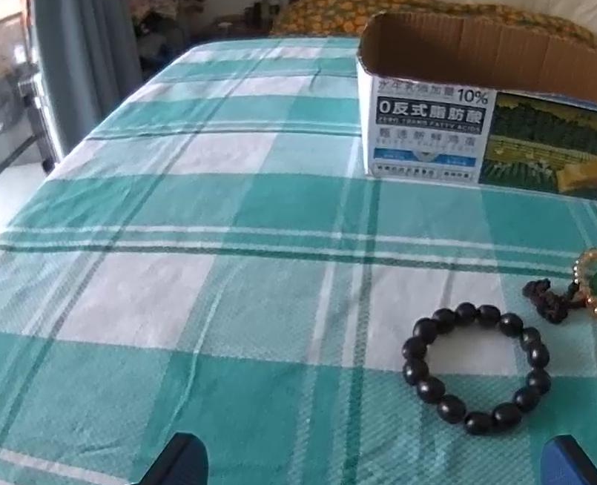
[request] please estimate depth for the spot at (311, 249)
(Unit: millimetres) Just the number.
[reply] 275
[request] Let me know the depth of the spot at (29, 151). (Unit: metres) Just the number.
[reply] 1.785
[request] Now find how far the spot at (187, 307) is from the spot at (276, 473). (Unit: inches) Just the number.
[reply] 4.2
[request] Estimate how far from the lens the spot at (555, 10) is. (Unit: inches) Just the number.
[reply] 75.2
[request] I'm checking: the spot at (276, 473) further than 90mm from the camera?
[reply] yes
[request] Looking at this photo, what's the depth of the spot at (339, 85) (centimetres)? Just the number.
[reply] 51.4
